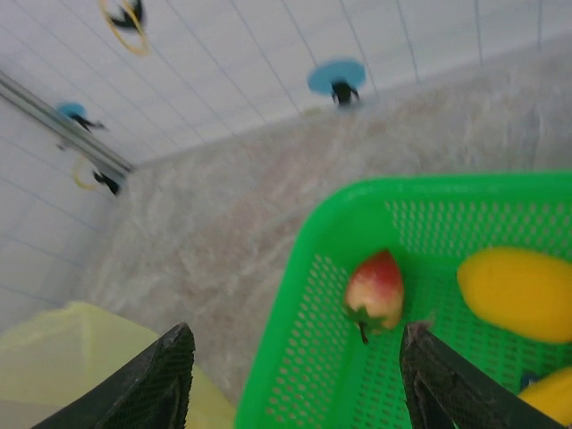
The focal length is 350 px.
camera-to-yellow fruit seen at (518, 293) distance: 0.23 m
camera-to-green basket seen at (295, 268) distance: 0.29 m
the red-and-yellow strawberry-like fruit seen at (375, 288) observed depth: 0.28 m
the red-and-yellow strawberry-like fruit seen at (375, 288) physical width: 0.05 m
